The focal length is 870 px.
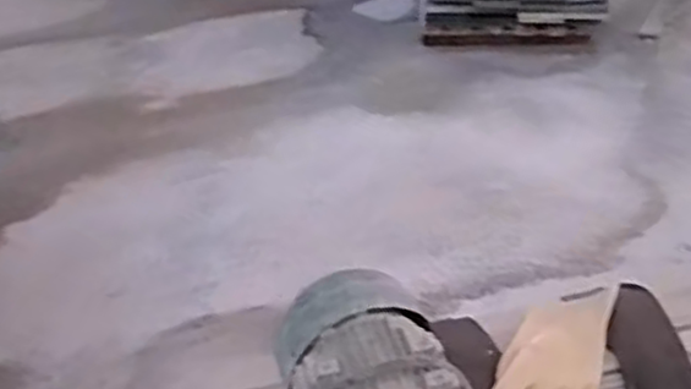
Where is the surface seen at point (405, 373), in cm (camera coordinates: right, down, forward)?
(5.1, 15.1, 73.8)

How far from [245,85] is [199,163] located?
428mm

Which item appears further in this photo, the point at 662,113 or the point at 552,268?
the point at 662,113

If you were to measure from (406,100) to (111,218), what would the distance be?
0.977m

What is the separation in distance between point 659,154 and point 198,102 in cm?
143.1

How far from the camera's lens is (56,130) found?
2627mm

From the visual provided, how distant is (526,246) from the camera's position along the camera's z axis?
2.176 metres

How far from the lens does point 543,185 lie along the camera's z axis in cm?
233.0

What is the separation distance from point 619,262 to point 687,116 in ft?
2.484

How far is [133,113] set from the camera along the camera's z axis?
9.022 ft

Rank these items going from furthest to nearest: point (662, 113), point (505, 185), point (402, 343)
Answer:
point (662, 113) → point (505, 185) → point (402, 343)

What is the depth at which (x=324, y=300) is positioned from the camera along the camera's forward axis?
82.3 centimetres

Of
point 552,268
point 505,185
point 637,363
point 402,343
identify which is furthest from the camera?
point 505,185

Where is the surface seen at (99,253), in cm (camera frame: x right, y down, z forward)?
(-57.5, 14.1, 217.8)

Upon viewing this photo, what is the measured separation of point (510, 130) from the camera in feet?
8.421

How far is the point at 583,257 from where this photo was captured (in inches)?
83.69

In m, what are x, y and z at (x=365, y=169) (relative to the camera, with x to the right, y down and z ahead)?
(0.059, -0.072, 2.526)

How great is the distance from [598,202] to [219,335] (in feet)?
3.306

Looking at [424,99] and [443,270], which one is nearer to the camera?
[443,270]

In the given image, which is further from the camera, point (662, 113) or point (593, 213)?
point (662, 113)

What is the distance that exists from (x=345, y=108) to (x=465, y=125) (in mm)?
391

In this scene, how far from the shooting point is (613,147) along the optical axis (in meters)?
2.387

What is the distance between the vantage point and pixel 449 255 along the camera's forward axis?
217.8cm
